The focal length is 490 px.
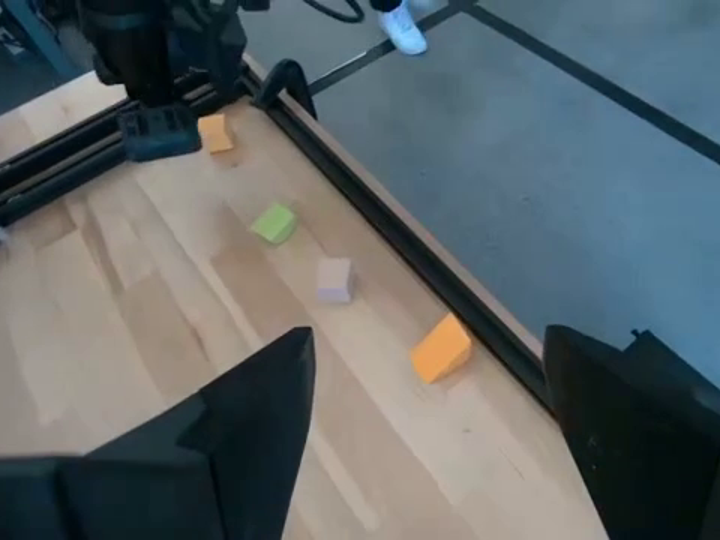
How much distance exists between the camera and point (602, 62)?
164.6 cm

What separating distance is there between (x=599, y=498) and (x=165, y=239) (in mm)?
498

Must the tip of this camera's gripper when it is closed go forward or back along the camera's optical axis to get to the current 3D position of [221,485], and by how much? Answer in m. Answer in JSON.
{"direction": "back", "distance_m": 0.048}

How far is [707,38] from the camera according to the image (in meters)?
1.629

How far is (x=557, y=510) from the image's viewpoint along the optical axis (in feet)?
1.099

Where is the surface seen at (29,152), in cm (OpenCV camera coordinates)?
(-38.1, -13.6, 58.4)

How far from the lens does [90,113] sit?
2.083 feet

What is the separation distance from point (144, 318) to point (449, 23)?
1827mm

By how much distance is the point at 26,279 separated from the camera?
1.684 ft

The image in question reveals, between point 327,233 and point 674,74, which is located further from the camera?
point 674,74

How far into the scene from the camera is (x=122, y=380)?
17.30 inches

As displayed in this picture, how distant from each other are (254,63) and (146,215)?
9.24 inches

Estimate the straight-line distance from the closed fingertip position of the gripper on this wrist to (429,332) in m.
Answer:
0.312

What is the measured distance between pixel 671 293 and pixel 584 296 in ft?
0.716

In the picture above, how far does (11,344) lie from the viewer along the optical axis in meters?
0.476

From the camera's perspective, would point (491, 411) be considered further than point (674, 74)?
No

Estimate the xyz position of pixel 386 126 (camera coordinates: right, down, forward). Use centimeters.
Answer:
(9.2, -48.3, 164.0)

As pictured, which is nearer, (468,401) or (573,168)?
(468,401)

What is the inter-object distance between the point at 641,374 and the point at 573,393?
0.016m

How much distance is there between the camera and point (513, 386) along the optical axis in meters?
0.382

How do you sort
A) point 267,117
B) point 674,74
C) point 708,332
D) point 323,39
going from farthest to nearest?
1. point 323,39
2. point 674,74
3. point 708,332
4. point 267,117

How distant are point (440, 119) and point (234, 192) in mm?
1245

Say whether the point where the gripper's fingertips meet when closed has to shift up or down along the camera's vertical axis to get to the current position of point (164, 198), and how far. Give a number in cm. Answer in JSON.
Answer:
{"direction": "up", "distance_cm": 9.6}

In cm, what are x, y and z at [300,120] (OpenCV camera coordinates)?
(-6.6, -16.8, 55.4)

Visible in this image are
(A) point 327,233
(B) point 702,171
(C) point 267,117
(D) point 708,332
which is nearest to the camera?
(A) point 327,233

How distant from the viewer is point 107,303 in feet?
1.585

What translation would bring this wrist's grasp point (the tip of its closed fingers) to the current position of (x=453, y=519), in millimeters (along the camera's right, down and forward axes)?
(50, 160, 235)
